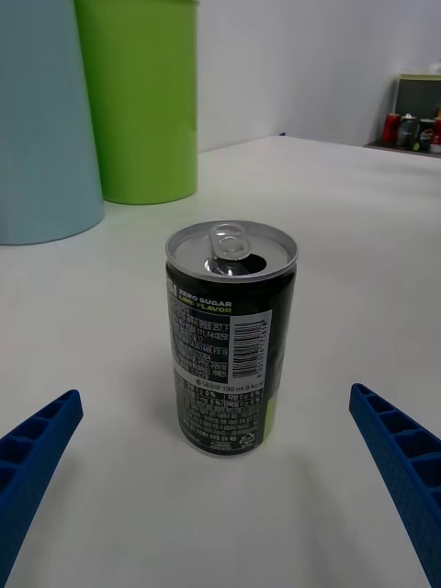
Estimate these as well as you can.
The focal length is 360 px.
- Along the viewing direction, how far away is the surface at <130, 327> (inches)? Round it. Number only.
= 11
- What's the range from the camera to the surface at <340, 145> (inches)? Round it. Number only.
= 32
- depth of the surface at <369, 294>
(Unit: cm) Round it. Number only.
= 30
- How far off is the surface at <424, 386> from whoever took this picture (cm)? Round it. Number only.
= 22
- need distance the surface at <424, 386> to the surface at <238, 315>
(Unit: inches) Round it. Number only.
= 6
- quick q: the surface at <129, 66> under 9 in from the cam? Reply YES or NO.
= NO
